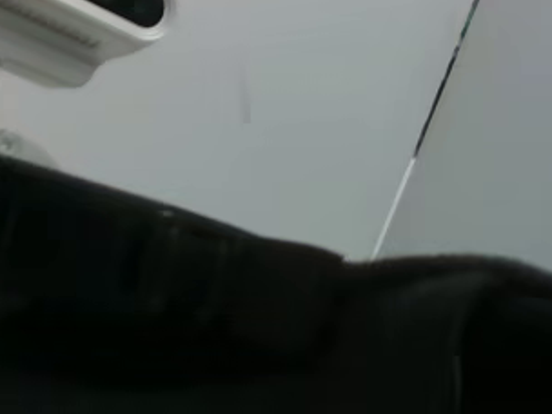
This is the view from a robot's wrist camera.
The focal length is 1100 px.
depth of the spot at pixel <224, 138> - 830 millimeters
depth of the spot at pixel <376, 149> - 888 millimeters
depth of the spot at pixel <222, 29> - 821 millimeters
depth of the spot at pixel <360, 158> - 883 millimeters
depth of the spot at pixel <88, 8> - 320 millimeters
